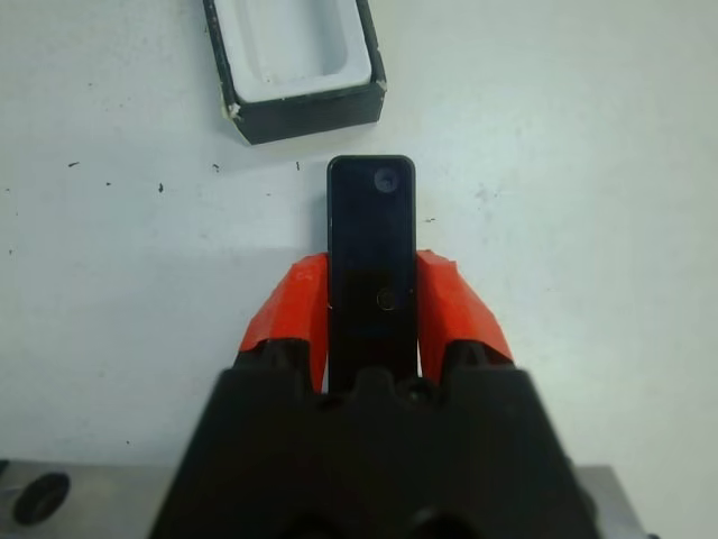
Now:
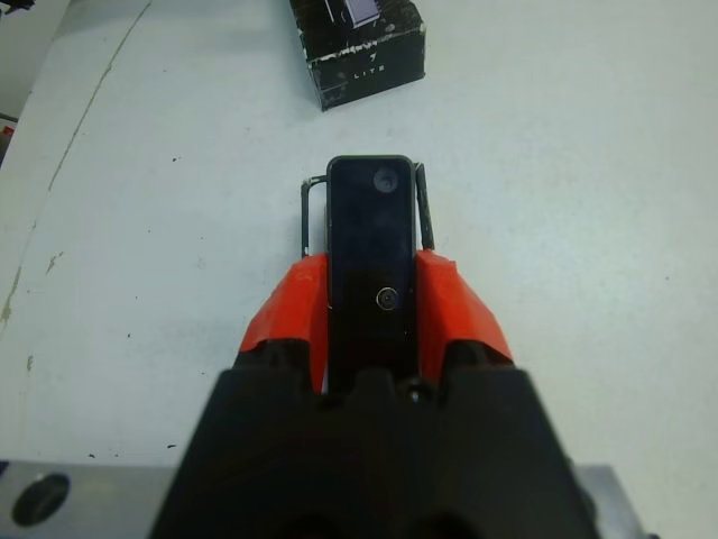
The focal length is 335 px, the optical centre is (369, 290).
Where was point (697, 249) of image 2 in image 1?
out of view
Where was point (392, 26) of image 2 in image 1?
out of view
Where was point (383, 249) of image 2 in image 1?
moved
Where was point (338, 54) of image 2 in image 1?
out of view
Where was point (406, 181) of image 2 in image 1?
moved
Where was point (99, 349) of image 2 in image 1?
out of view
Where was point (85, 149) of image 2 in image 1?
out of view
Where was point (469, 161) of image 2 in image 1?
out of view
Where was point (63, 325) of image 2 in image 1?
out of view
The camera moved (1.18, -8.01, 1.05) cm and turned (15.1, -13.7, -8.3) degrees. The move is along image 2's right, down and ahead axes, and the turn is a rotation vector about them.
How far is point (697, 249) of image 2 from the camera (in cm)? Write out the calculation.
Same point in image 1: out of view, so can't triangulate
Estimated depth ≈ 12.5 cm
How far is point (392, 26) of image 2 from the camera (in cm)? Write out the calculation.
Same point in image 1: out of view, so can't triangulate
Estimated depth ≈ 14.5 cm
